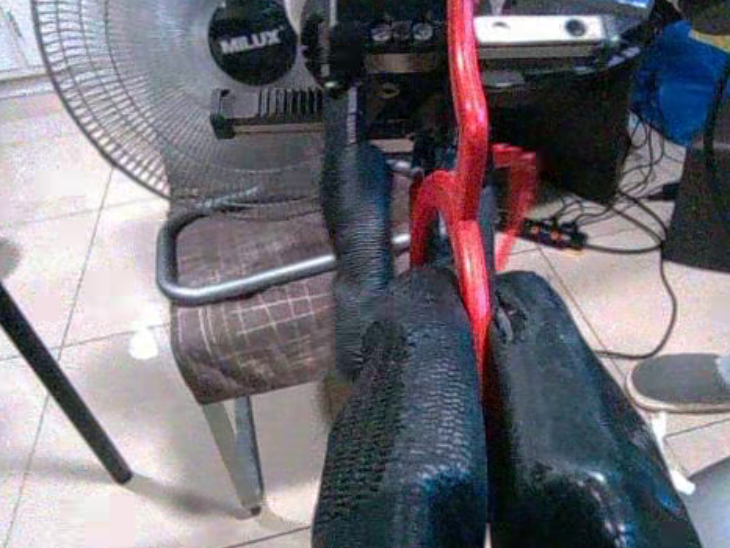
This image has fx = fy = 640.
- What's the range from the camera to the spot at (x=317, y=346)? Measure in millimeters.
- The estimated depth of the spot at (x=317, y=346) from the camera is 857 mm.
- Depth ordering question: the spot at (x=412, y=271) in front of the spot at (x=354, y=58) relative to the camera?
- Yes
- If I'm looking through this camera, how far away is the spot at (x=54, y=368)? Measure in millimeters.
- The spot at (x=54, y=368) is at a depth of 933 mm.
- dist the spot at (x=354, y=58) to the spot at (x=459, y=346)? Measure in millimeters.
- Going straight from the spot at (x=354, y=58) to the spot at (x=459, y=346) covers 122 mm.
